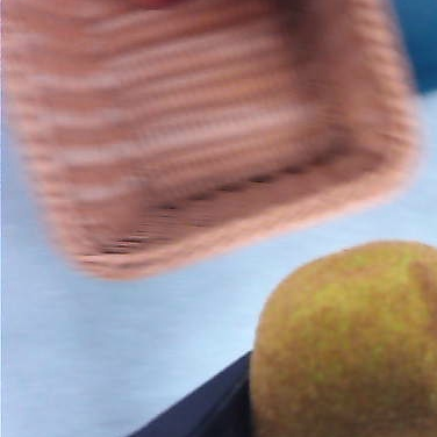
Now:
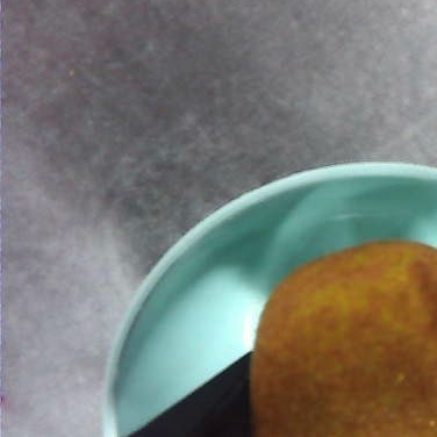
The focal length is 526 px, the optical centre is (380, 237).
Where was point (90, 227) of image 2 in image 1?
out of view
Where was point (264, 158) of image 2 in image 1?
out of view
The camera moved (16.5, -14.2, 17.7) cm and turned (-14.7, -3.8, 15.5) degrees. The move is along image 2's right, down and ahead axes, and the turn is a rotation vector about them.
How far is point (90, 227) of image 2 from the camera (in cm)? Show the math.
In image 1: out of view, so can't triangulate
Estimated depth: about 16.5 cm
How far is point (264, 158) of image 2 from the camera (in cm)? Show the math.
In image 1: out of view, so can't triangulate
Estimated depth: about 16.7 cm
